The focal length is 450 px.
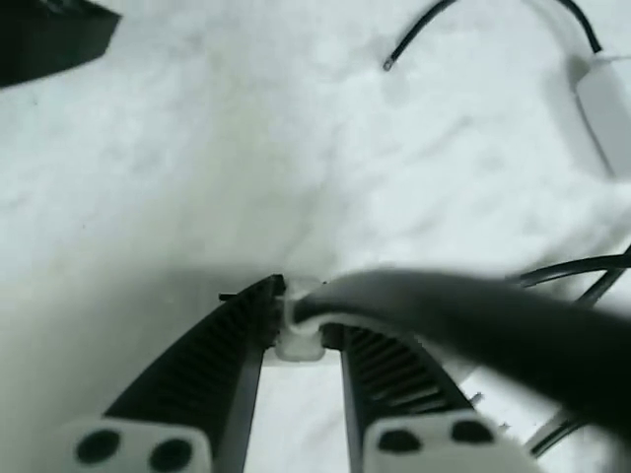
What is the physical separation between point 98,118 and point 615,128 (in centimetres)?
20.0

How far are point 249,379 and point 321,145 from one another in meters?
0.10

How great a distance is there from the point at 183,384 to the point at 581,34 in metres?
0.23

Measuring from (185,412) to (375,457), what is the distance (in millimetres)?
36

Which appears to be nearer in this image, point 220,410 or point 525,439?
point 220,410

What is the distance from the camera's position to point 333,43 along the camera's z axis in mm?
194

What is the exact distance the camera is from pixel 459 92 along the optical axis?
0.19 meters

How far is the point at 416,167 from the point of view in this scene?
0.587 ft

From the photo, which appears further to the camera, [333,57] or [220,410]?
[333,57]

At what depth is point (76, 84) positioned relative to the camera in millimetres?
172

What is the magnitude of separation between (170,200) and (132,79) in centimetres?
5.3

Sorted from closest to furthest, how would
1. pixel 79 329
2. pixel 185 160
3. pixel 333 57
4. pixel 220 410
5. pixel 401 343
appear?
1. pixel 220 410
2. pixel 401 343
3. pixel 79 329
4. pixel 185 160
5. pixel 333 57

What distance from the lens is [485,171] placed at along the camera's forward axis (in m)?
0.18

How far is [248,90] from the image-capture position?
0.18 meters

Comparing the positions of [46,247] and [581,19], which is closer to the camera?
[46,247]

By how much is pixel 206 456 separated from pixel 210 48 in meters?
0.16

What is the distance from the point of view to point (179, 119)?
17.3cm

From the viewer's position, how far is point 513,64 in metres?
0.20

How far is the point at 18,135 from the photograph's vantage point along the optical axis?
0.16 metres

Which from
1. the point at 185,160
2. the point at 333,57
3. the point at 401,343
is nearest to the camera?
the point at 401,343

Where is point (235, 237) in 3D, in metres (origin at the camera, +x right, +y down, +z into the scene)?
(-0.027, 0.003, 0.163)

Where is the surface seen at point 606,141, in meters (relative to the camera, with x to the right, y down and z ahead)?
(0.121, -0.036, 0.182)

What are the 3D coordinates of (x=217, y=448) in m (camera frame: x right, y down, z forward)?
(-0.016, 0.037, 0.076)
